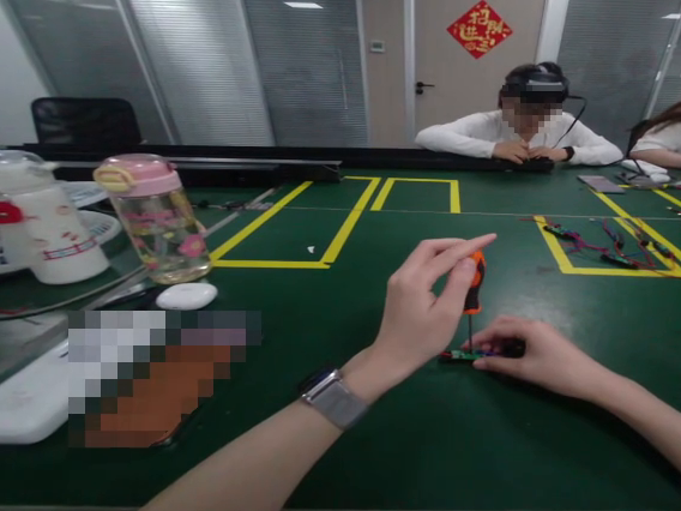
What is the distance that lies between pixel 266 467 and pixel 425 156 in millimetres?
1325

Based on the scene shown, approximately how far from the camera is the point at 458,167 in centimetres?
121.8

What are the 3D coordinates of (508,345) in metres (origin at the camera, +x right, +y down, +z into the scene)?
(0.174, 0.126, 0.370)

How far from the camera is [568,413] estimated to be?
0.300 metres

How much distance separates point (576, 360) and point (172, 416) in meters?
0.330

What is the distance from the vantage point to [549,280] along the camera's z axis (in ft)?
1.616

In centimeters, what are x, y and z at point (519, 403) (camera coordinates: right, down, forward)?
(15.8, 17.4, 32.0)

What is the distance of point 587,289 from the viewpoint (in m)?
0.475

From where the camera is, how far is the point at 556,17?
2.090m

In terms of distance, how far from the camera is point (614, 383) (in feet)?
0.879

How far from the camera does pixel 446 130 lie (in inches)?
44.40

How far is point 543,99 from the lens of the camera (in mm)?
967

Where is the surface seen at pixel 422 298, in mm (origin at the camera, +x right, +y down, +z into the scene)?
(60, 42, 270)

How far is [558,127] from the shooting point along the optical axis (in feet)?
3.427
